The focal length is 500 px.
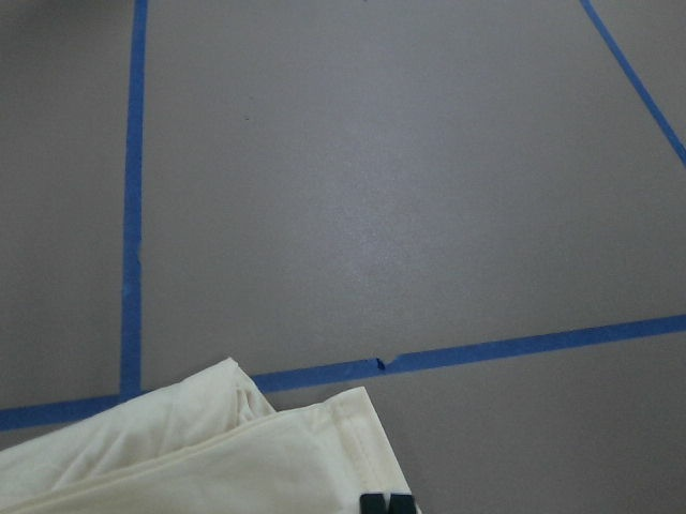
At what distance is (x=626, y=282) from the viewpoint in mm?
311

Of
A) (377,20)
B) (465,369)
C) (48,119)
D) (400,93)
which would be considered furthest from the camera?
(377,20)

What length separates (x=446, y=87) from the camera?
383 mm

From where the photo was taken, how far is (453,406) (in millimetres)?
259

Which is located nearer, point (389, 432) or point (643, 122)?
point (389, 432)

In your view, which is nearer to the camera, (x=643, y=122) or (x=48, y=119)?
(x=48, y=119)

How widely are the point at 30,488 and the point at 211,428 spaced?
0.074 meters

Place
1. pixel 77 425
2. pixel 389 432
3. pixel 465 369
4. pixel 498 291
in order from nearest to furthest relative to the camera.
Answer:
pixel 77 425
pixel 389 432
pixel 465 369
pixel 498 291

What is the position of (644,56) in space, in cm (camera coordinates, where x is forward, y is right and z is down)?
(43.4, 26.4, -17.6)

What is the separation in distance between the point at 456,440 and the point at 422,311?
7.1 cm

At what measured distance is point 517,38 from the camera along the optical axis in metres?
0.426

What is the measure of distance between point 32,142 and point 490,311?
0.302 metres

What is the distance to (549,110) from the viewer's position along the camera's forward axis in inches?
15.08

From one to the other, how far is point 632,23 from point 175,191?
0.440 m

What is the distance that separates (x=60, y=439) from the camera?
213 millimetres

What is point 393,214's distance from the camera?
1.039 feet

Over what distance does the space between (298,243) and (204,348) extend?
82 millimetres

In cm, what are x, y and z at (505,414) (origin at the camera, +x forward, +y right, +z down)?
(25.9, 8.4, 8.4)

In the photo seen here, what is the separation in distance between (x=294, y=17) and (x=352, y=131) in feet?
0.429

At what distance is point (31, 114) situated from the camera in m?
0.325

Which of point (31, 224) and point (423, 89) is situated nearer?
point (31, 224)

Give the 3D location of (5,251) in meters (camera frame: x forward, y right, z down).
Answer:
(0.274, -0.188, -0.002)

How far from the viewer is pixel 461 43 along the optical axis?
0.414 meters
